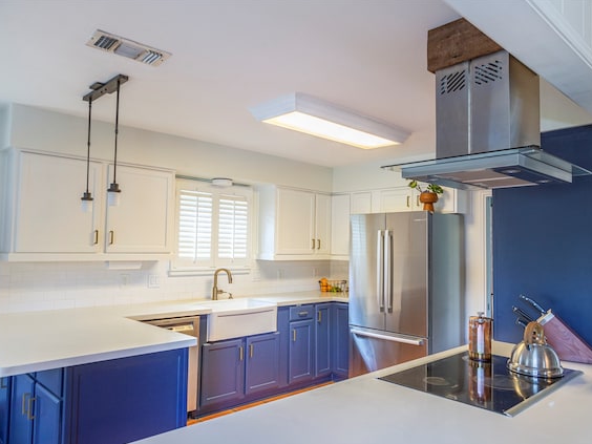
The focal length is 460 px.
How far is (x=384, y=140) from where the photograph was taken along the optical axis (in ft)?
11.1

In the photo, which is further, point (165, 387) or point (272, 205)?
point (272, 205)

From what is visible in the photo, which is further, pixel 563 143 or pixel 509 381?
pixel 563 143

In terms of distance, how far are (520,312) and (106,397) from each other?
6.58 ft

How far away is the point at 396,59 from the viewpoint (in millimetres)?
2192

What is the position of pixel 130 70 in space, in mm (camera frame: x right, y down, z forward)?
(-874, -801, 2442)

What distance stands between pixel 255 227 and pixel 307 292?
3.14 feet

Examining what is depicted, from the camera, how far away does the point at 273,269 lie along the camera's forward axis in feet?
16.3

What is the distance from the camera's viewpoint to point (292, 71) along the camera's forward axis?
7.80 ft

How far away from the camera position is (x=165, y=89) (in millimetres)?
2720

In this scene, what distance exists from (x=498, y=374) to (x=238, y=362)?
2.42 metres

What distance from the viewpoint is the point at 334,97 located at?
8.98ft

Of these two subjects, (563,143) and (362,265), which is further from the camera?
(362,265)

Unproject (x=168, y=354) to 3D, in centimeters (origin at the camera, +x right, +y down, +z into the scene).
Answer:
(-68, 71, 246)

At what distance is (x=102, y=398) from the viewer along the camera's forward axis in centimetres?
220

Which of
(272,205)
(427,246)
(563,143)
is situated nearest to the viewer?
(563,143)

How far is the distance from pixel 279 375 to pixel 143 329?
1.76 m

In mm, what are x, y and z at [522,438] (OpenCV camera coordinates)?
(622, 594, 1232)

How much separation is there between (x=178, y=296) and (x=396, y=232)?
2036 millimetres

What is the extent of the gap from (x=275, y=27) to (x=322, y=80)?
62cm

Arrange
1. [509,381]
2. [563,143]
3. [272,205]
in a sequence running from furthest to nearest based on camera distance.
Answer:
[272,205]
[563,143]
[509,381]

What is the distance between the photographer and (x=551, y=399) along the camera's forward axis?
1.55m

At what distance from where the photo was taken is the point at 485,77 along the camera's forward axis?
171 centimetres
